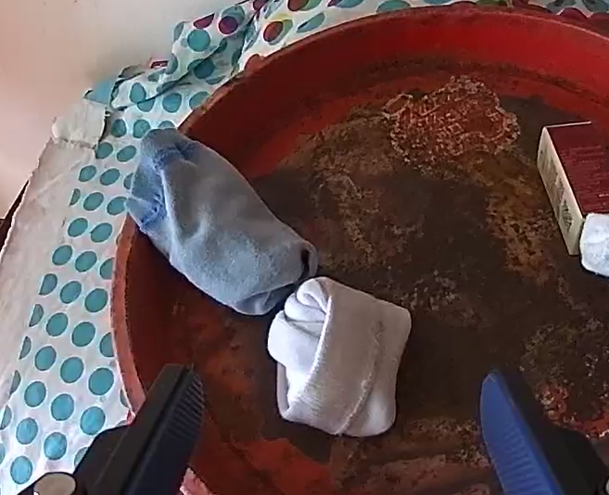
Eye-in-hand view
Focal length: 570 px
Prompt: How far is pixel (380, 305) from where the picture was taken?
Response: About 22.4 centimetres

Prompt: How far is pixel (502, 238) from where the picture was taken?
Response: About 26.8 centimetres

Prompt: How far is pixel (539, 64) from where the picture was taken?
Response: About 32.6 centimetres

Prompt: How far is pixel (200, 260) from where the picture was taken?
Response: About 23.3 centimetres

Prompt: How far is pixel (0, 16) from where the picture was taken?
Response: About 62.9 centimetres

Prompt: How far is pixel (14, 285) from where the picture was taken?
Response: About 52.2 centimetres

